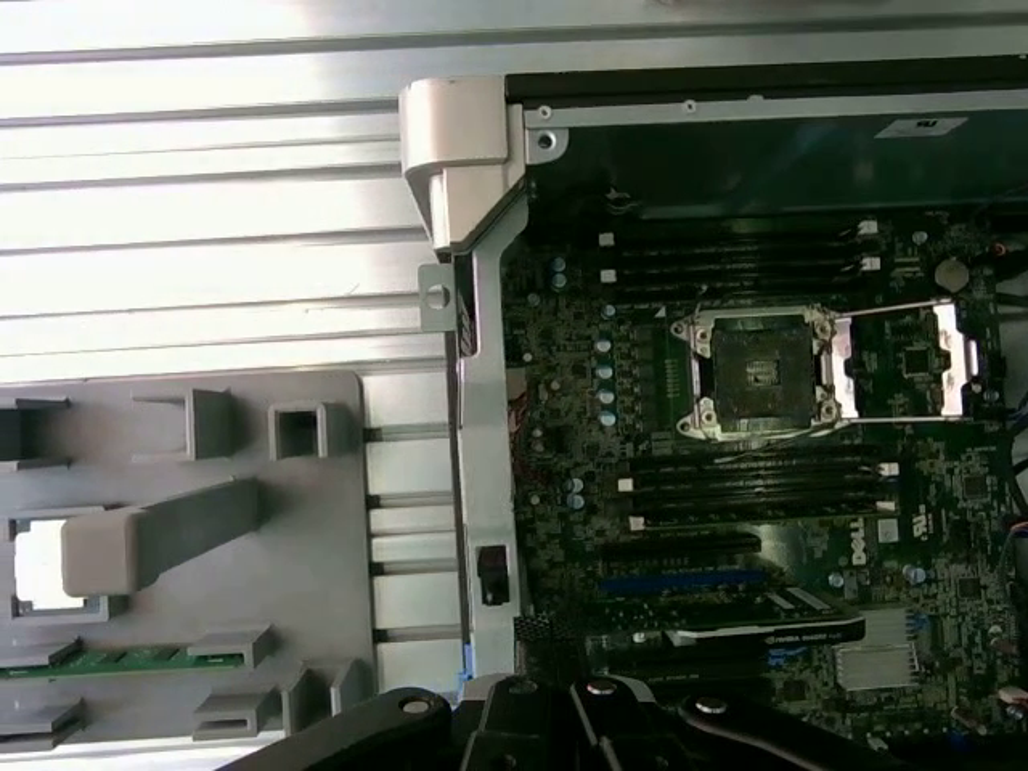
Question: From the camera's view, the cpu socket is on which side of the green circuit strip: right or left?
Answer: right

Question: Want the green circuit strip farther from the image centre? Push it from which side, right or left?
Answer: right

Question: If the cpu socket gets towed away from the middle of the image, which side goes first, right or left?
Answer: right

